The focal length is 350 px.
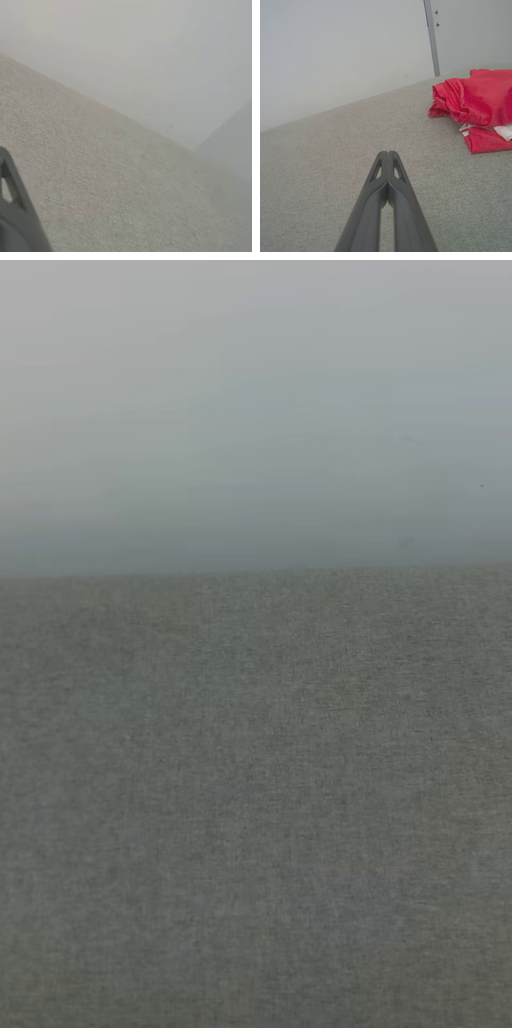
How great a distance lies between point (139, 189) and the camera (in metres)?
0.34

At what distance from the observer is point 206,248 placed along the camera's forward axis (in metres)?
0.35

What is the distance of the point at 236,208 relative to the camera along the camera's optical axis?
44.2cm

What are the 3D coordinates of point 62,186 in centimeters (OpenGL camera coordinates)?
(-4.8, -4.8, -27.9)

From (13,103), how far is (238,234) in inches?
10.00

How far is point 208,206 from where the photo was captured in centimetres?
40.1

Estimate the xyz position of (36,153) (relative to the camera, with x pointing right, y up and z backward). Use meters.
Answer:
(-0.071, -0.023, -0.285)

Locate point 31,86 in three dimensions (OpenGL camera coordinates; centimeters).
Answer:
(-9.4, 4.0, -35.6)

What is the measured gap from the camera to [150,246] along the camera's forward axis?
0.30m

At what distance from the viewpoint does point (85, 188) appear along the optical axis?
0.30 m

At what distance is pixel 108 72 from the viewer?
2.467 feet

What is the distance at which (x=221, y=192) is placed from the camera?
44.9 cm

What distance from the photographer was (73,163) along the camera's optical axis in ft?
1.01
